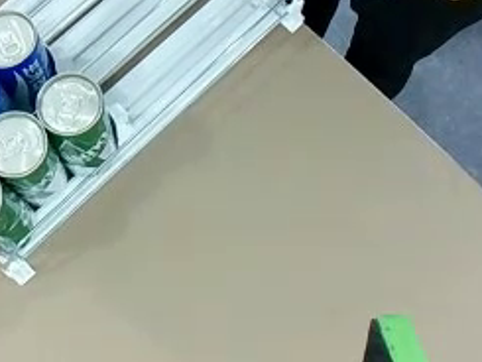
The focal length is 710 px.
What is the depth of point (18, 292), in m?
0.63
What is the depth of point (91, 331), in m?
0.62
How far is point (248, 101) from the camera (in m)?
0.68
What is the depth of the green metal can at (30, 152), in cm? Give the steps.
Real size: about 4.5 cm
Opposite edges: (4, 179), (46, 137)
Apparent size = sqrt((46 - 4)^2 + (179 - 137)^2) = 59 px
Depth = focal length * real size / apparent size = 710 * 4.5 / 59 = 54.2 cm
